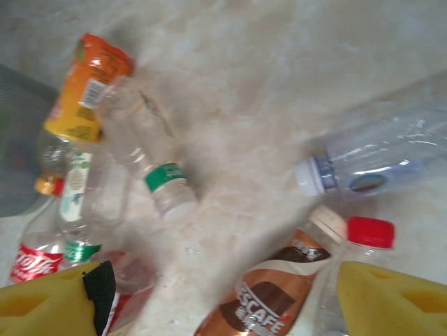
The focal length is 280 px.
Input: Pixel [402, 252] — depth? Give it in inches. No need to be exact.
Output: 9 inches
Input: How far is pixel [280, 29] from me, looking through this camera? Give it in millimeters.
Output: 286 millimeters
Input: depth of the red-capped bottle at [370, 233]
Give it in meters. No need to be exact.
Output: 0.19 meters
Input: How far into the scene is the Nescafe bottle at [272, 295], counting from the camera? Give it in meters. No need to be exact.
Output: 0.21 meters
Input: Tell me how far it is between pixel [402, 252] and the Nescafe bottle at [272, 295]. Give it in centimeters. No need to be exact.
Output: 11 centimeters
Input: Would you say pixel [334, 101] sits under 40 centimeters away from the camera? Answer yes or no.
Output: Yes
